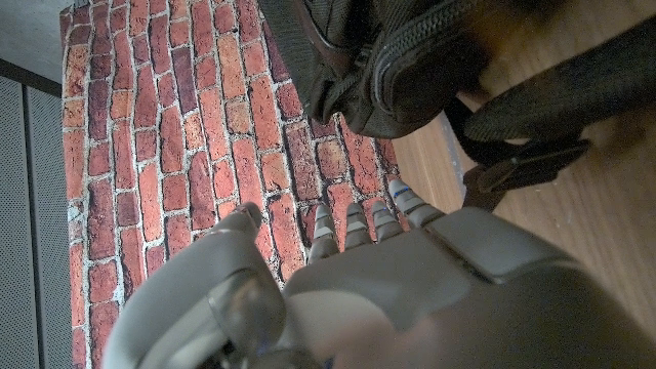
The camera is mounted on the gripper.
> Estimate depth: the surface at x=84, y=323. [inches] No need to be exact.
The depth is 21 in.
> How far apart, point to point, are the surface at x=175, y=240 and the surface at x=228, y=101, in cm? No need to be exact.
They're about 34 cm apart.
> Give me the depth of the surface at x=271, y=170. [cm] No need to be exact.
Looks like 54 cm.
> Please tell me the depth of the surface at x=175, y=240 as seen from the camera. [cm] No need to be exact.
Roughly 56 cm.
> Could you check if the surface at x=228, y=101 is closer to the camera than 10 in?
no
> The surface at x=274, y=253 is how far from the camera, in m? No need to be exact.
The surface at x=274, y=253 sits about 0.51 m away.
